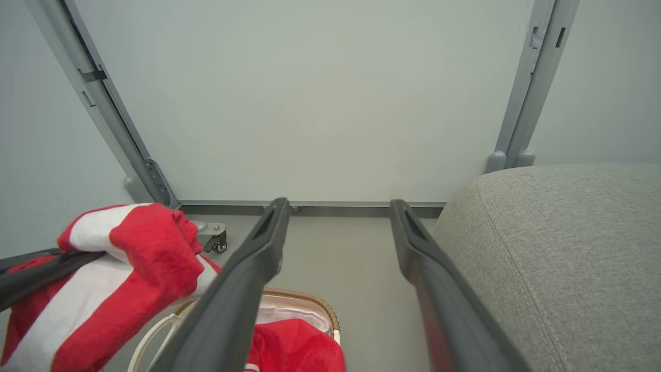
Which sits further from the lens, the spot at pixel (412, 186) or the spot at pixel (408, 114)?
spot at pixel (412, 186)
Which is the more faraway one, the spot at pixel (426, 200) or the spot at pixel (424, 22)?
spot at pixel (426, 200)
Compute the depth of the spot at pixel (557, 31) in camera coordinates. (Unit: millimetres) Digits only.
459
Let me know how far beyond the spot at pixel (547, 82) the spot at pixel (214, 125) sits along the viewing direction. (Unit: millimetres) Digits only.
149
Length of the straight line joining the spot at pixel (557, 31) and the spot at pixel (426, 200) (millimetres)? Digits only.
453
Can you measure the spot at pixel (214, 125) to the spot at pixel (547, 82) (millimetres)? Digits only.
775
